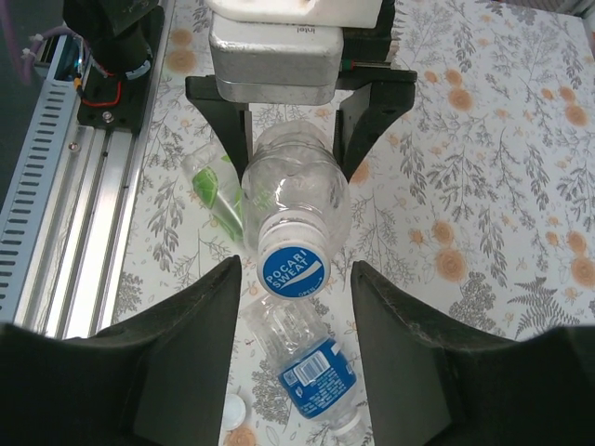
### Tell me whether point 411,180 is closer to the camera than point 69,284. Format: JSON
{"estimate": false}

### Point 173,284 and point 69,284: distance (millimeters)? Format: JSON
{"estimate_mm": 102}

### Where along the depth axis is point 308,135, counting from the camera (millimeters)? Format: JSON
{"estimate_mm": 229}

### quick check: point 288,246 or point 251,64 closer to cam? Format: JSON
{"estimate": "point 251,64"}

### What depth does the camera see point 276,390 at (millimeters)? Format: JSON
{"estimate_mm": 369}

